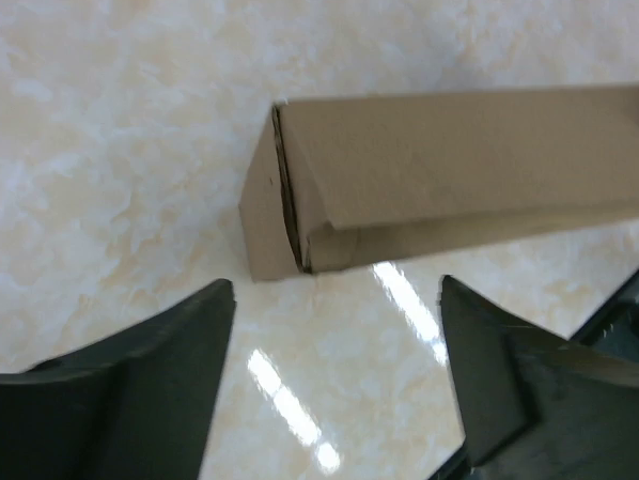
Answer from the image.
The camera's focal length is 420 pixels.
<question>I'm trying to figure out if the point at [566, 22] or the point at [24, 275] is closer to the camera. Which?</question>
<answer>the point at [24, 275]</answer>
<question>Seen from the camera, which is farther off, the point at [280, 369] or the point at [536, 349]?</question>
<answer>the point at [280, 369]</answer>
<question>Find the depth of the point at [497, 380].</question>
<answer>3.7 inches</answer>
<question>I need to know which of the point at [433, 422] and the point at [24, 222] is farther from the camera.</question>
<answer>the point at [433, 422]</answer>
